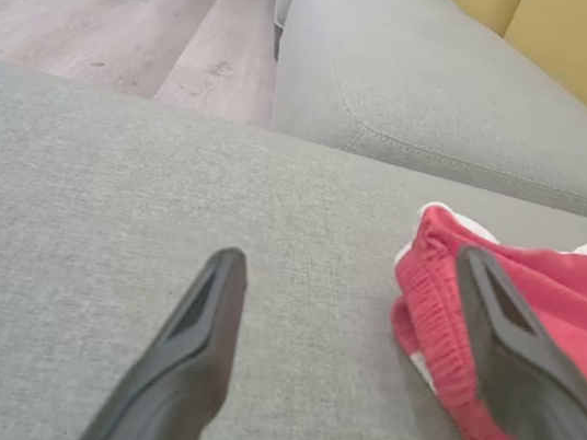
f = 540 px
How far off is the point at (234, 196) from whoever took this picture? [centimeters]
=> Approx. 28.4 cm.
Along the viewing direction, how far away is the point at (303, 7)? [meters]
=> Approx. 1.182 m.
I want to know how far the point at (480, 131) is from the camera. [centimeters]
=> Approx. 61.3 cm.
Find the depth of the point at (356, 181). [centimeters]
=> Approx. 34.7 cm.
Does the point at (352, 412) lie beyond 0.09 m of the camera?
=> Yes.
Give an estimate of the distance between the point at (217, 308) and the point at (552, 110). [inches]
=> Approx. 31.8 in.
